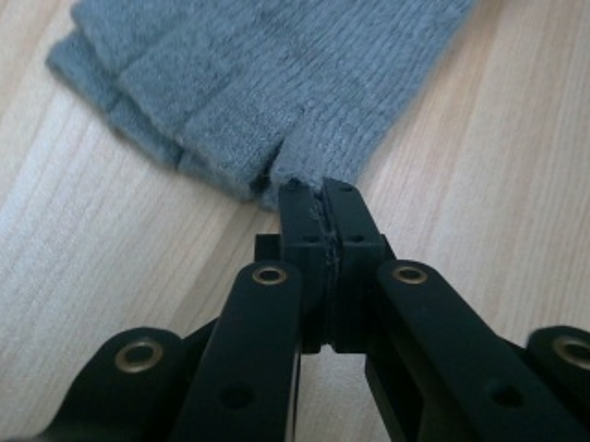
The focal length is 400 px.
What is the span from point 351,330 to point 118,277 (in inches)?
2.55

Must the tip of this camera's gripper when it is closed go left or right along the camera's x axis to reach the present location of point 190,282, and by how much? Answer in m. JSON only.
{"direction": "left", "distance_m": 0.037}

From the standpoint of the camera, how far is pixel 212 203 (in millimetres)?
115

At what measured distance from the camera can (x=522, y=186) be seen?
136 millimetres

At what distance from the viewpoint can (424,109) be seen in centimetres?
13.7

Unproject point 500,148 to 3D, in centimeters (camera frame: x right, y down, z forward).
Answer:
(7.1, -2.5, 13.9)

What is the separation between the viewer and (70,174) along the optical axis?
11.2cm

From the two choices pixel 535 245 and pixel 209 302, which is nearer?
pixel 209 302

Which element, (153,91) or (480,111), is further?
(480,111)

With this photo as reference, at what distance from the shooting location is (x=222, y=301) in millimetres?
111

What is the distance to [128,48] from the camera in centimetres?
10.8

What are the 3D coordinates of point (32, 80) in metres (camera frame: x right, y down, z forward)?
(-0.078, -0.042, 0.117)

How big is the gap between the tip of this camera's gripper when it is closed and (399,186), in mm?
33

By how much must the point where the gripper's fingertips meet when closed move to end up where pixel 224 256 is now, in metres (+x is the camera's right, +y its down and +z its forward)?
(-0.028, 0.008, 0.002)

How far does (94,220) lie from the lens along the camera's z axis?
0.361 ft

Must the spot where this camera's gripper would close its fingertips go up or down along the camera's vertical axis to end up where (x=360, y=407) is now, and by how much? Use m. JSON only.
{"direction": "down", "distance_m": 0.049}

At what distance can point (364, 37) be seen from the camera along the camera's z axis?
0.129 metres

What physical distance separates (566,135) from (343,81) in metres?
0.087

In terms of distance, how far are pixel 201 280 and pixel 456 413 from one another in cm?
7.7

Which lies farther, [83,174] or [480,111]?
[480,111]

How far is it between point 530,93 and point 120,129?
14.2 cm

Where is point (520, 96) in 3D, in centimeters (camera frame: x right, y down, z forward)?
(8.2, -4.5, 14.6)

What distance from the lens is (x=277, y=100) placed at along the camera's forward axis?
0.114m

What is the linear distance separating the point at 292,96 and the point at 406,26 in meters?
0.050
